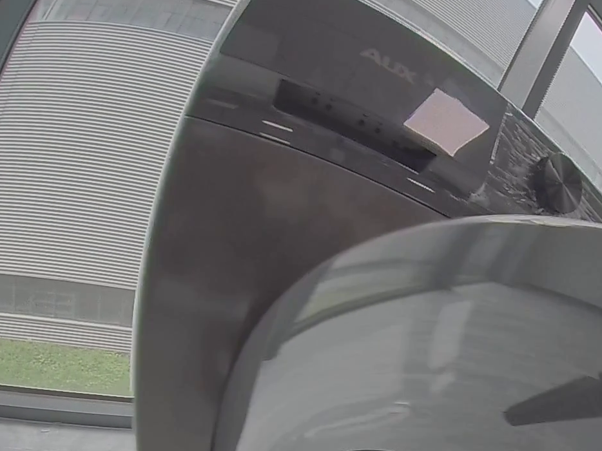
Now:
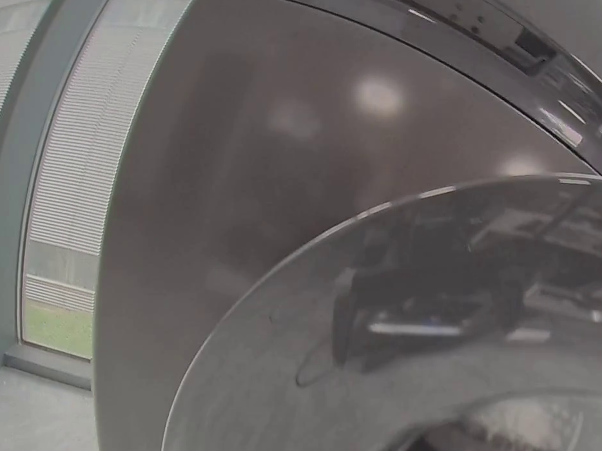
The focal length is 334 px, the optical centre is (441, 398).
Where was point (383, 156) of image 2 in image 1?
[329, 249]
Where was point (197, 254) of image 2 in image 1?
[216, 321]
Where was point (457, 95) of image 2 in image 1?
[372, 201]
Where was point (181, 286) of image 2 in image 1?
[206, 342]
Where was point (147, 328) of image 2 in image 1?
[183, 372]
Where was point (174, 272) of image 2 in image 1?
[200, 334]
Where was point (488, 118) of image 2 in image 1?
[393, 213]
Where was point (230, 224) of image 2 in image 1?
[237, 301]
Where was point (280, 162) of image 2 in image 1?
[265, 259]
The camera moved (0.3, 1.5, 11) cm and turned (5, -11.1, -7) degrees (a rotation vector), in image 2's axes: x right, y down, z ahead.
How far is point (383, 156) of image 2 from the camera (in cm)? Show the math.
Match in image 1: (329, 249)
Lens distortion: too large to triangulate
Depth ≈ 12.7 cm
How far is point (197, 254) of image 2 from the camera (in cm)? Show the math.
Match in image 1: (216, 321)
Lens distortion: too large to triangulate
Depth ≈ 12.4 cm
